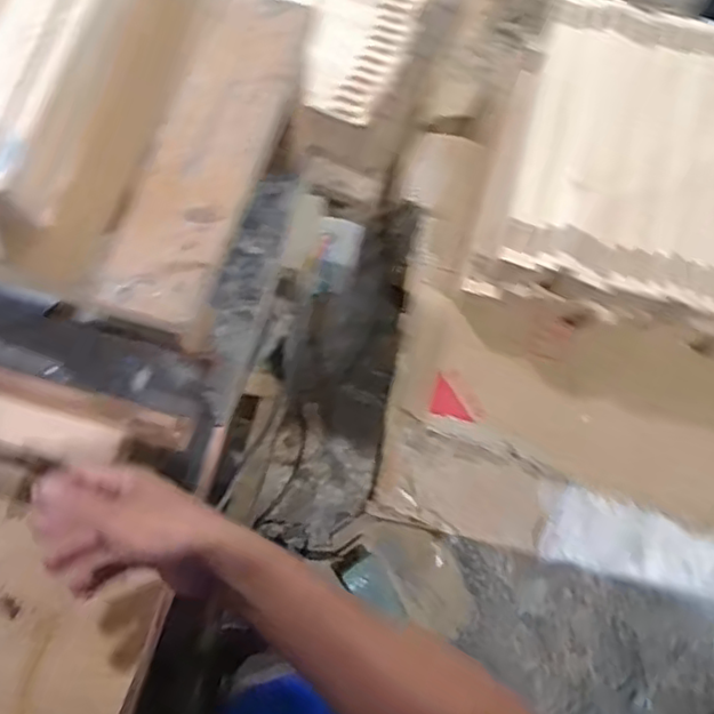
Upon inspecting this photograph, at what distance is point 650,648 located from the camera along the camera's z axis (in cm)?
146.7

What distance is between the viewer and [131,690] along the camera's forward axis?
600 mm

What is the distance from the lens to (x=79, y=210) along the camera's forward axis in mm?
566

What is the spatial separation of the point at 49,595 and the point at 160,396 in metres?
0.199

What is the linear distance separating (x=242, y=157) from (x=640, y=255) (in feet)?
1.421

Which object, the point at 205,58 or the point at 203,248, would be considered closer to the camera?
the point at 203,248

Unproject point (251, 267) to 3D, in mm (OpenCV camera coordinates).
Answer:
(-117, -98, 790)

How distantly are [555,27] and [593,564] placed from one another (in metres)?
0.627

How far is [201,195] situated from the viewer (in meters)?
0.609

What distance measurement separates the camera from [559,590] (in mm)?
1462

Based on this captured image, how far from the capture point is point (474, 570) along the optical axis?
1.473 meters

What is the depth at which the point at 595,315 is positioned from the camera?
2.789 feet

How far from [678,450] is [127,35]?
2.444 ft

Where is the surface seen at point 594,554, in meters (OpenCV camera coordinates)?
(0.262, 0.221, 0.819)

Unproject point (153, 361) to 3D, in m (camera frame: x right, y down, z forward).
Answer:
(-0.175, 0.004, 0.607)

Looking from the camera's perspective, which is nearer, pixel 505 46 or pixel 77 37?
pixel 77 37

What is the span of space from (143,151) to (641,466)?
660 mm

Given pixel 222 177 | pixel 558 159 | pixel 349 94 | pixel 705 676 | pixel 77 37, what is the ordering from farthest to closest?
pixel 705 676, pixel 349 94, pixel 558 159, pixel 222 177, pixel 77 37

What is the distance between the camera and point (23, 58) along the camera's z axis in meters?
0.523

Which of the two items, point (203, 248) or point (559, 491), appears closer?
point (203, 248)

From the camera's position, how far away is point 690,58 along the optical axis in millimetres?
884

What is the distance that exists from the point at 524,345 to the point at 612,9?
1.371 feet

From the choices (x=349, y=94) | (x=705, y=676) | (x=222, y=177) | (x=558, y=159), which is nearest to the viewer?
(x=222, y=177)
